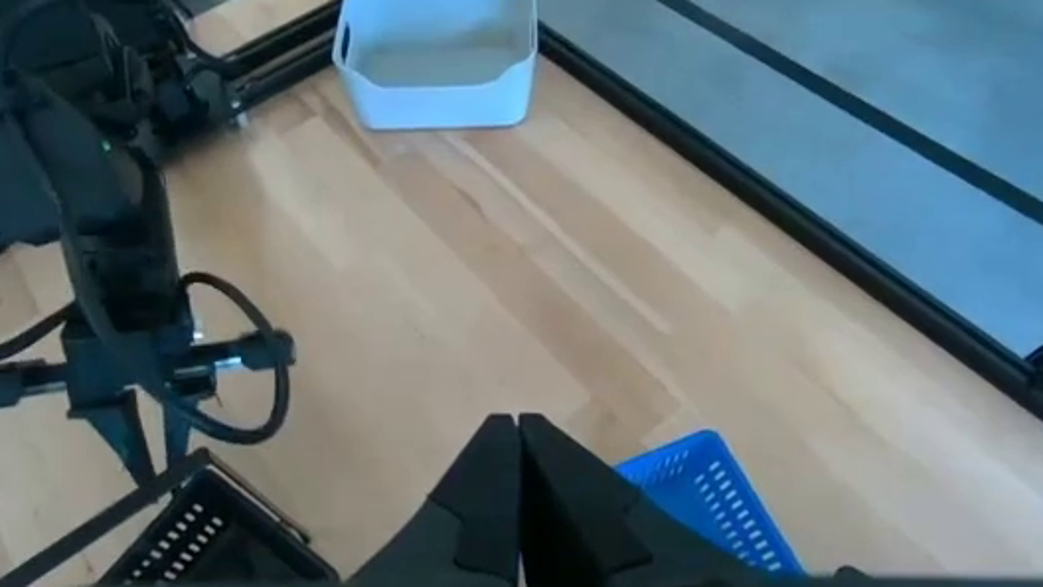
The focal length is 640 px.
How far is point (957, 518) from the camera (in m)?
0.454
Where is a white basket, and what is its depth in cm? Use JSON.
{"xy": [433, 52], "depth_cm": 72.0}
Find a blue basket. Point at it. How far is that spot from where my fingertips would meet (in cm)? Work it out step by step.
Where the fingertips would meet: pixel (524, 448), depth ≈ 10.9 cm
Blue basket: pixel (688, 475), depth ≈ 44.4 cm
Ahead = object depth − fingertip depth = 44.4 − 10.9 = 33.5 cm
Right of the fingertips ≈ 14.7 cm
Down from the fingertips ≈ 7.6 cm
Total distance = √(ahead² + right² + down²) = √(33.5² + 14.7² + 7.6²) = 37.4 cm
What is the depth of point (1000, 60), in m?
2.091
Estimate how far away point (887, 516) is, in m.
0.456
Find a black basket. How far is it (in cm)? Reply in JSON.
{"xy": [222, 538], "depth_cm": 40.3}
